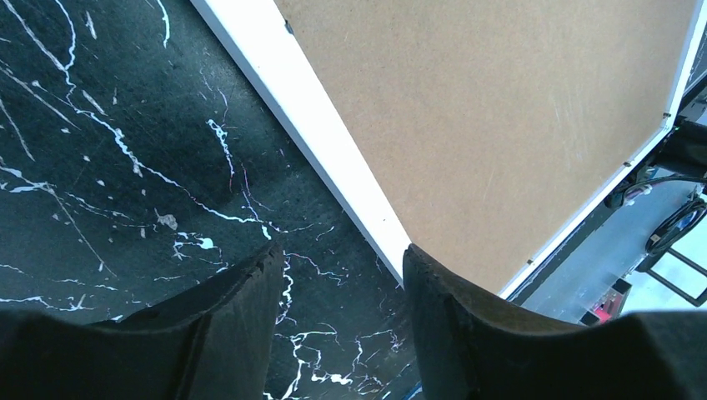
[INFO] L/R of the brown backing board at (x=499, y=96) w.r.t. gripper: right
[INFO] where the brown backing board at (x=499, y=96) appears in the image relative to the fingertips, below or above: above
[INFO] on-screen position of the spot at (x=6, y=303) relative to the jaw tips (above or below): below
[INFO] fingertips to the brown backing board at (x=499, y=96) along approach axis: 9.5 centimetres
